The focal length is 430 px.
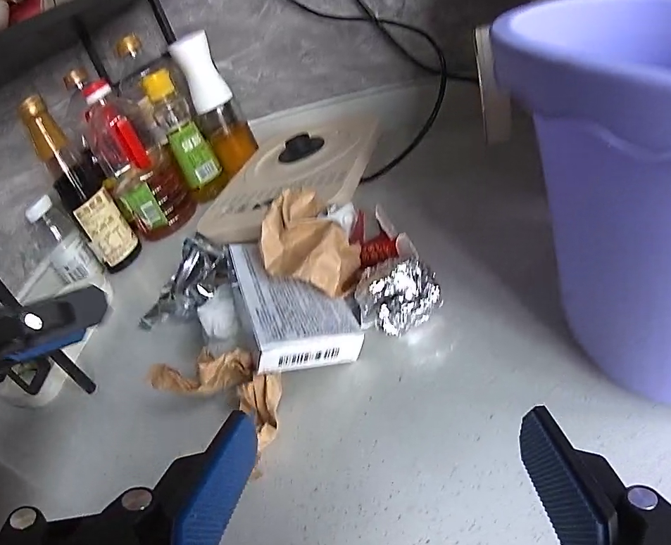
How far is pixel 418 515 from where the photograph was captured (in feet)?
0.572

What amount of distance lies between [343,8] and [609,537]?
534mm

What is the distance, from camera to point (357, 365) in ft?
0.847

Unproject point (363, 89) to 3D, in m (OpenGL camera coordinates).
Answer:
(0.031, 0.232, -0.513)

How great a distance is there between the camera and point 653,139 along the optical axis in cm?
8.1

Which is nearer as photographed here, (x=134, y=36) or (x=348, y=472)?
(x=348, y=472)

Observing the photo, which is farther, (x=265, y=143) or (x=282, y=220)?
(x=265, y=143)

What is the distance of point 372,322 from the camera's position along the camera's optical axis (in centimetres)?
26.5

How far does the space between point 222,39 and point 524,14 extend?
466 millimetres

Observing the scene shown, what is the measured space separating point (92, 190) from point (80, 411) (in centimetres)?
26.1

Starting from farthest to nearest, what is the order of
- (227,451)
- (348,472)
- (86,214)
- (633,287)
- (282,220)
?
(86,214) → (282,220) → (348,472) → (633,287) → (227,451)

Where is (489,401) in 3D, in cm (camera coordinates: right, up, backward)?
(7.9, -6.7, -20.6)

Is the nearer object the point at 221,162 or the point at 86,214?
the point at 86,214

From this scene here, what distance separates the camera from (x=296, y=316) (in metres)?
0.251

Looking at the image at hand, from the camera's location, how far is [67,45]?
497mm

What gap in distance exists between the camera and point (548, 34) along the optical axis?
0.549ft

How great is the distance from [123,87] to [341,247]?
521 mm

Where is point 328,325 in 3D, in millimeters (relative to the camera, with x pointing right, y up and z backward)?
(-4, -31, -250)

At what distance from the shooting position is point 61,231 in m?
0.478

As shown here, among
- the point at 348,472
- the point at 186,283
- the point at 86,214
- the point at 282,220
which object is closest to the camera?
the point at 348,472

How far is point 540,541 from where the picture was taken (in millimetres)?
142

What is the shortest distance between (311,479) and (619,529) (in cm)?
17.9

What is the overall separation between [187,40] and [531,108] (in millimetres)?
470
